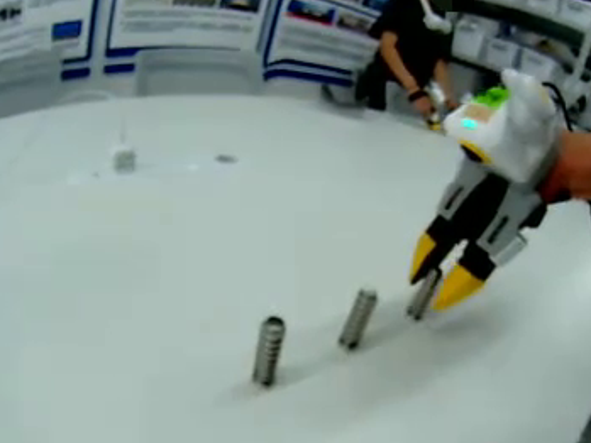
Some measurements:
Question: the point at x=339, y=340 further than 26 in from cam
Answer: no

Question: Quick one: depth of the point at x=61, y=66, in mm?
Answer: Estimated at 1579 mm.

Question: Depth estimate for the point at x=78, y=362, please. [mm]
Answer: Roughly 209 mm from the viewpoint.

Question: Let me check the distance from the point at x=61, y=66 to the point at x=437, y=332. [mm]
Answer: Looks like 2186 mm.

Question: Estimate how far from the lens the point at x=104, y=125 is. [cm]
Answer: That's 68.2 cm.

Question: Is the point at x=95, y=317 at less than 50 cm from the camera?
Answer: yes

